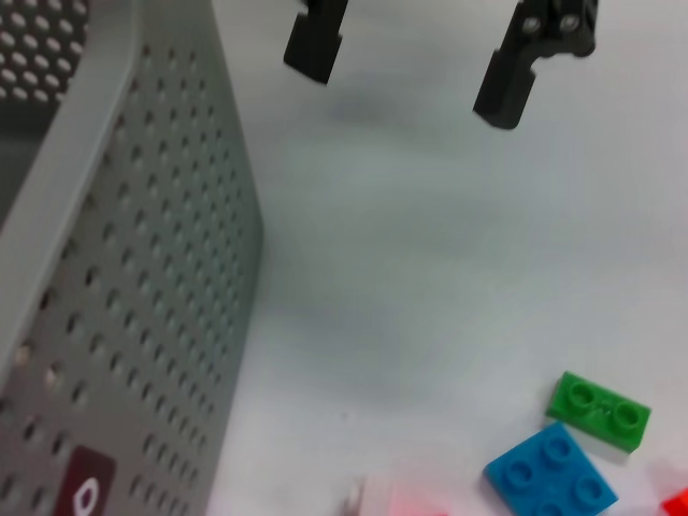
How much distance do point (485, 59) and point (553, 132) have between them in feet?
0.178

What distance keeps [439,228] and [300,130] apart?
8.4 centimetres

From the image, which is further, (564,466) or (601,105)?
(601,105)

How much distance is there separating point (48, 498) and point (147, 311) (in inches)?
1.88

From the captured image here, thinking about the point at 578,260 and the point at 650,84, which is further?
the point at 650,84

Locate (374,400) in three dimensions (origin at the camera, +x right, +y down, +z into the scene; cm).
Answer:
(1.4, 5.2, 24.4)

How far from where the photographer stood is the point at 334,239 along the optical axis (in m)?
0.280

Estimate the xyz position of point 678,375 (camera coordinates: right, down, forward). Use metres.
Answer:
(0.126, 0.042, 0.243)

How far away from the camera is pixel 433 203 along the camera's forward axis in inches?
11.26

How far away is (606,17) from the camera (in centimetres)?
33.6

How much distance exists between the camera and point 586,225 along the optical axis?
276 millimetres

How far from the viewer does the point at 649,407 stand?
22.9 centimetres

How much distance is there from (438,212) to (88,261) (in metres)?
0.183

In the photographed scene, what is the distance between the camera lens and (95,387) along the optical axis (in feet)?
0.441

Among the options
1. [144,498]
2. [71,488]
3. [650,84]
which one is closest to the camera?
[71,488]

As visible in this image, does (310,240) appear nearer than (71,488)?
No

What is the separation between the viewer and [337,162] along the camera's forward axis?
0.300 meters

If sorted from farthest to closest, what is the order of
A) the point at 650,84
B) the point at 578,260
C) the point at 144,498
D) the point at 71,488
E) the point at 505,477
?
the point at 650,84 → the point at 578,260 → the point at 505,477 → the point at 144,498 → the point at 71,488

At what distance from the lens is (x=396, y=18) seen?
0.345m

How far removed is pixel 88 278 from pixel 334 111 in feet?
0.684

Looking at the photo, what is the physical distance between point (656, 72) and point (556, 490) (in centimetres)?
20.9

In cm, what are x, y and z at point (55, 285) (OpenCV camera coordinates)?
(-4.9, 0.4, 11.6)

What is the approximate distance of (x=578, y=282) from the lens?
0.264 meters
